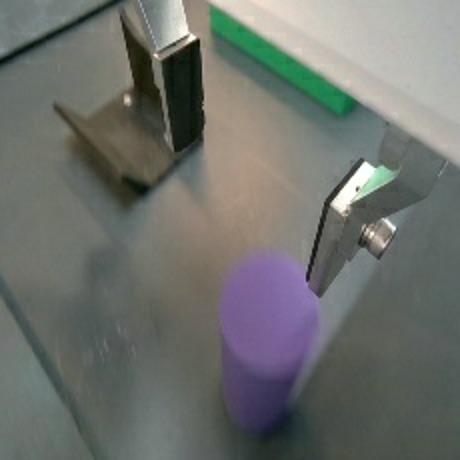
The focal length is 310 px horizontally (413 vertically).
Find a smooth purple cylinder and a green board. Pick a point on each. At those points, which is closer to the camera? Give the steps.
Smooth purple cylinder: pixel (269, 313), depth: about 15.3 cm
Green board: pixel (223, 25), depth: about 44.6 cm
Comparison: 15.3 < 44.6
Answer: smooth purple cylinder
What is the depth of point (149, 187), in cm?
32.2
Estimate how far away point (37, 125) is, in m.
0.372
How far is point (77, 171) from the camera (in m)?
0.338
